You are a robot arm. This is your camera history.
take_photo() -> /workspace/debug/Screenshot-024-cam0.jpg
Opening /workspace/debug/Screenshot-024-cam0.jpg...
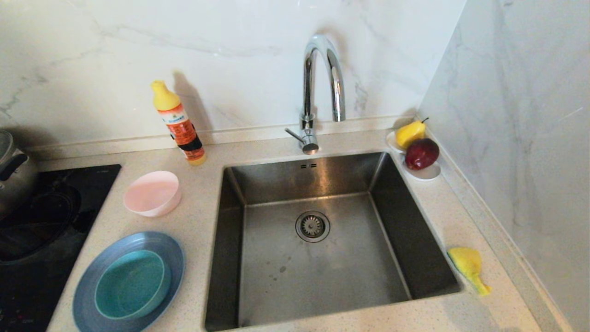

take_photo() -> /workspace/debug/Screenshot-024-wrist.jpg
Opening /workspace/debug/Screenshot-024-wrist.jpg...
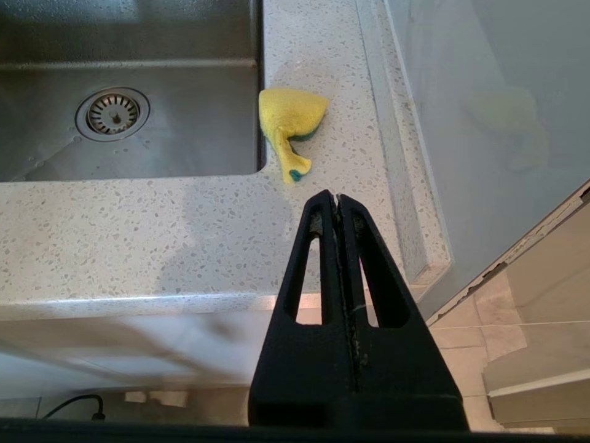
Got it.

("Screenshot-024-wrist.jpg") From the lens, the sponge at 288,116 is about 325 mm away.
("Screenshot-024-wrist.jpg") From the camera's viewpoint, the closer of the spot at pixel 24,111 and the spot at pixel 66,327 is the spot at pixel 66,327.
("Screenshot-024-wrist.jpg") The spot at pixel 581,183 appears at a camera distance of 144 mm.
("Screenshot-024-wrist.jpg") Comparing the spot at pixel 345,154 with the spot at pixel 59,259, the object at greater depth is the spot at pixel 345,154.
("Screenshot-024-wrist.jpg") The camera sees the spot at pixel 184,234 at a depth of 298 mm.
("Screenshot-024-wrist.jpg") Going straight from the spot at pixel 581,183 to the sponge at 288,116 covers 225 mm.
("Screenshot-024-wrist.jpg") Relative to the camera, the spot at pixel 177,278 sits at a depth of 284 mm.
